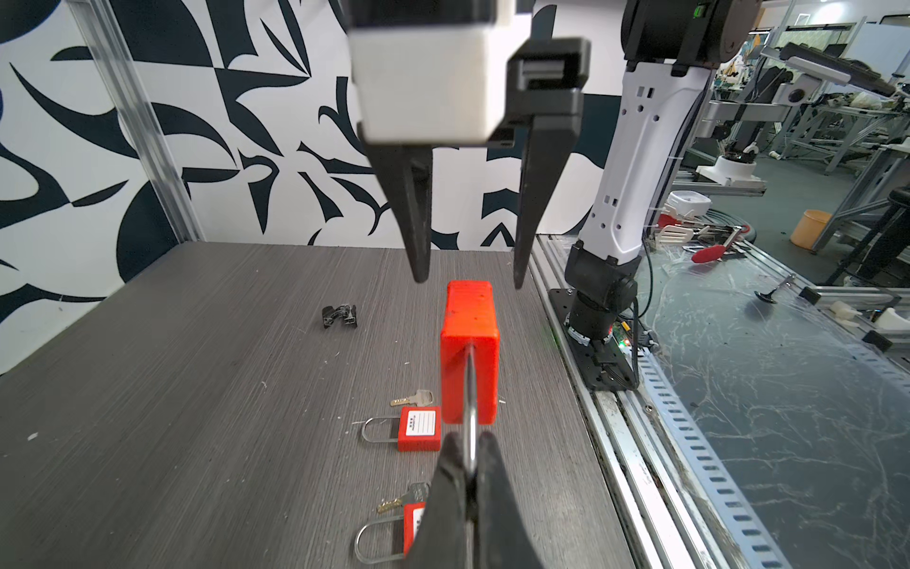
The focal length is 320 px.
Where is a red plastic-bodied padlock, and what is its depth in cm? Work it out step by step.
Pixel: (469, 328)
Endpoints: (440, 352), (498, 352)
Apparent size = 498 − 440 = 58 px
Real size ≈ 2.0 cm
Depth = focal length × real size ÷ apparent size = 320 × 2.0 ÷ 58 = 11.0 cm
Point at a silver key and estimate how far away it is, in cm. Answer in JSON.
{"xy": [422, 399], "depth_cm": 39.3}
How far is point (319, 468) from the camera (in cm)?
32.5
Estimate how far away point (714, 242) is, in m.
0.765
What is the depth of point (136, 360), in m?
0.415
